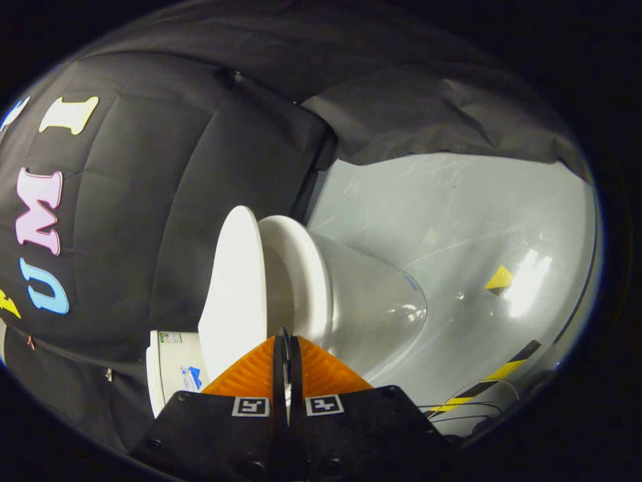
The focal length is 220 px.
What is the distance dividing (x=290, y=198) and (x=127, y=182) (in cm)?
59.2

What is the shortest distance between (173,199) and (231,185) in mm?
200

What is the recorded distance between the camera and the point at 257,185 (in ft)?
2.349

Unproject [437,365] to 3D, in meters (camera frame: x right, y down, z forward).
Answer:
(0.281, 0.310, 0.365)

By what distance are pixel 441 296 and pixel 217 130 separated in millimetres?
805

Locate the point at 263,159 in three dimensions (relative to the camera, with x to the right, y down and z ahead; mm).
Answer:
(-185, -321, 684)

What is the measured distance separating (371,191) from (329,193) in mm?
186

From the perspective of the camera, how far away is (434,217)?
0.515 metres

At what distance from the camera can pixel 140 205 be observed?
1.676ft

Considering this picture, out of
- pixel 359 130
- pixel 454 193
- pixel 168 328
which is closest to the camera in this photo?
pixel 454 193

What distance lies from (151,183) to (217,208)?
0.251 m

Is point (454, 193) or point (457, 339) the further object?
point (454, 193)

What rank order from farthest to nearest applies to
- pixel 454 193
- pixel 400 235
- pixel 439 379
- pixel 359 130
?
1. pixel 359 130
2. pixel 400 235
3. pixel 454 193
4. pixel 439 379

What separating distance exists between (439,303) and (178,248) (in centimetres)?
81.3

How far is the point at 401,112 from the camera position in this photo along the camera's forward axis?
511 mm

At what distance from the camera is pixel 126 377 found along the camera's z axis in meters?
0.656

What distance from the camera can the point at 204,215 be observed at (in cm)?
65.7

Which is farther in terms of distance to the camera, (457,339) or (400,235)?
(400,235)

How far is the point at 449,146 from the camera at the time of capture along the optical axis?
18.88 inches

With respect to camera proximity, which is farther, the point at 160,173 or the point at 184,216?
the point at 184,216

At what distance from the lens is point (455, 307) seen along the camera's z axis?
15.63 inches

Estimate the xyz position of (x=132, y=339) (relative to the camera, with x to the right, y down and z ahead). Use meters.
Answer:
(-0.916, 0.566, 0.681)

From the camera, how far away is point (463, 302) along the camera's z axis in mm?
388
